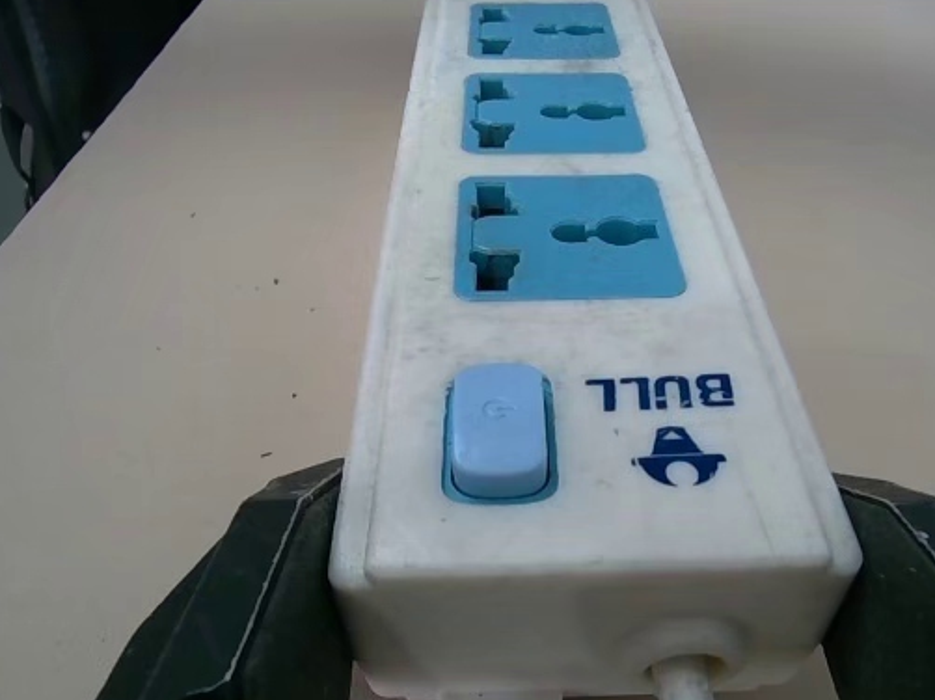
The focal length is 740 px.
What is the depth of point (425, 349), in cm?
9.1
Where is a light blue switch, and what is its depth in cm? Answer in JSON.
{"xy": [500, 430], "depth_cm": 7.8}
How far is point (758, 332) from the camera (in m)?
0.094
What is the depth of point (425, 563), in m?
0.072
